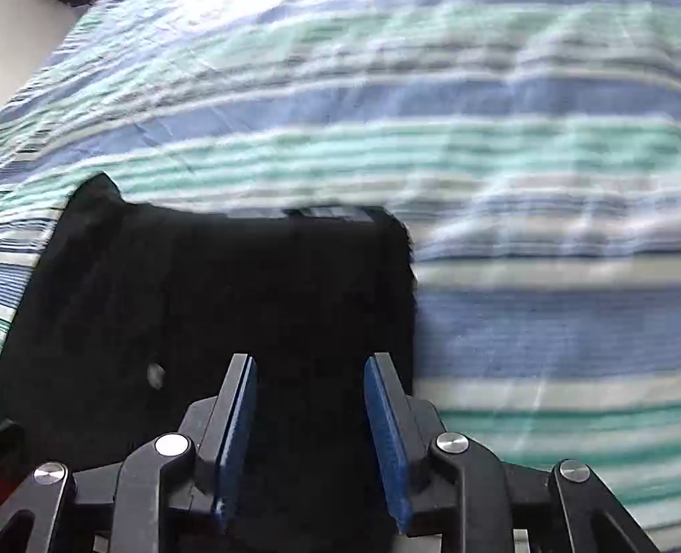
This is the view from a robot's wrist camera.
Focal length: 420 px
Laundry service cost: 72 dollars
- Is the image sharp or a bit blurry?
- A bit blurry
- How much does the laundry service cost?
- 72 dollars
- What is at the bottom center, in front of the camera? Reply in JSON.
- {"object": "robot gripper"}
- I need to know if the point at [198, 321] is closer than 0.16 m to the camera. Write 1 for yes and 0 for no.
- 0
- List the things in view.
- Gripper, black fabric, striped bedding
